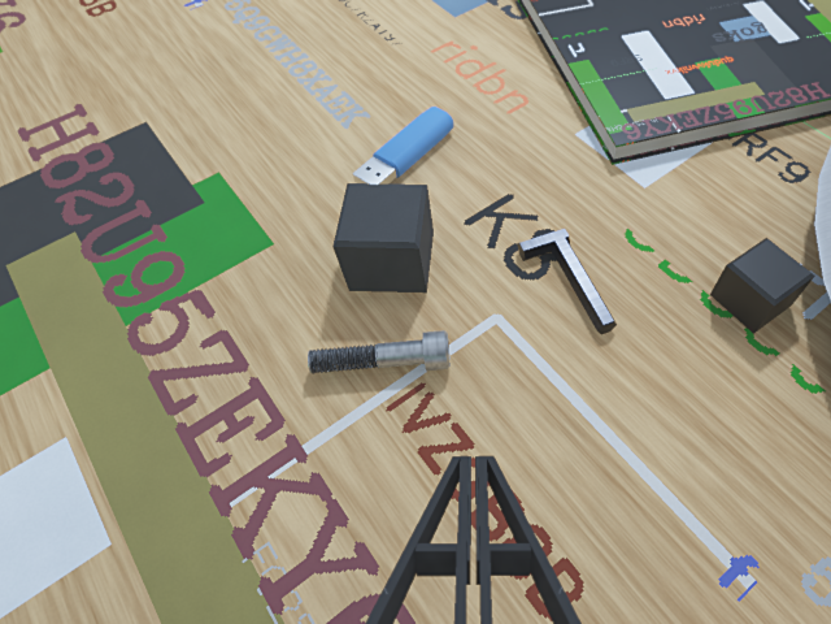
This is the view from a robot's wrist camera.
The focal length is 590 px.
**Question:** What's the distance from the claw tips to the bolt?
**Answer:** I estimate 62 mm.

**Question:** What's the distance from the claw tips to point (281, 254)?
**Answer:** I estimate 125 mm.

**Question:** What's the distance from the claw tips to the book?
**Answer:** I estimate 208 mm.

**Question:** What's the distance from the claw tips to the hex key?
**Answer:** I estimate 92 mm.

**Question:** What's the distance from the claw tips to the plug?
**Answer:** I estimate 145 mm.

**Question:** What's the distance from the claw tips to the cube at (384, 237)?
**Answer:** I estimate 84 mm.

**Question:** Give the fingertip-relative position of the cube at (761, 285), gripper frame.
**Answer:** 89 mm right, 21 mm up and 62 mm forward in the hand's frame.

